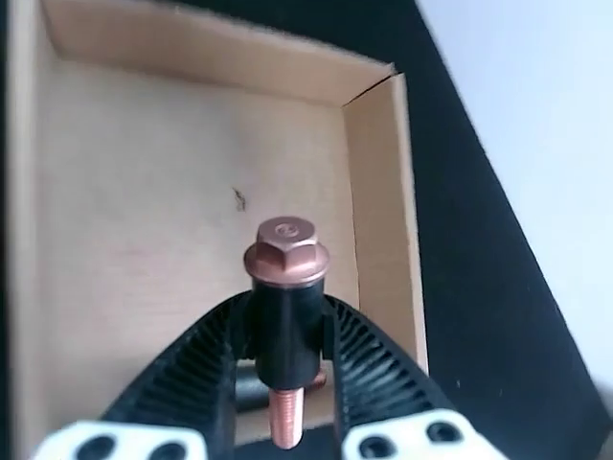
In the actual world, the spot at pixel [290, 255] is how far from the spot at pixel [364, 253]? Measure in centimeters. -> 14.1 cm
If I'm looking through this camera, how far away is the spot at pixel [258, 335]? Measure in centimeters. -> 11.8 cm
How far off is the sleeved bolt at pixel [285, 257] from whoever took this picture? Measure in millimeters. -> 105 mm
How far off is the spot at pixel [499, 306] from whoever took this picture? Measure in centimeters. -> 31.6 cm
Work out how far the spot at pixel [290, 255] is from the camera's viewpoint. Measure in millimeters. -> 105 mm
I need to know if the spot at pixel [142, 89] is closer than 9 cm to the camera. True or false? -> false
